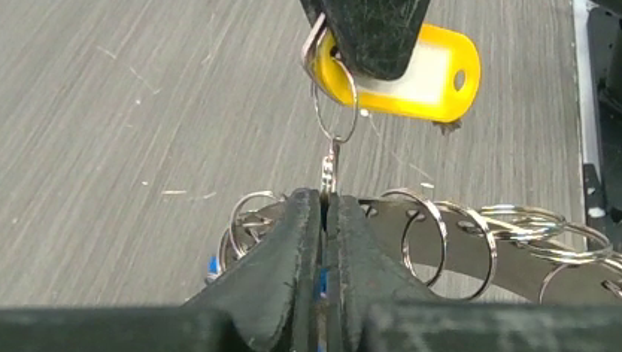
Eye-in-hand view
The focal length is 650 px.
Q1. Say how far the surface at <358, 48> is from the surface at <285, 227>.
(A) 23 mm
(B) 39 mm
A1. B

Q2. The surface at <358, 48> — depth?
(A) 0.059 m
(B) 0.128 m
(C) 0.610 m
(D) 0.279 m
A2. B

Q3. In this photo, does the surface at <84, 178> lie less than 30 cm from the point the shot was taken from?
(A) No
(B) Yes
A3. A

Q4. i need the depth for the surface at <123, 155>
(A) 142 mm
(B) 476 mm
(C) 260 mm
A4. B

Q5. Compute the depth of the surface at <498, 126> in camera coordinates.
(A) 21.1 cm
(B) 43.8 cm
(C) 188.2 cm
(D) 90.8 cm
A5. B

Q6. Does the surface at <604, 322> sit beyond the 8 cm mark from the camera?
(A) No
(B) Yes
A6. A

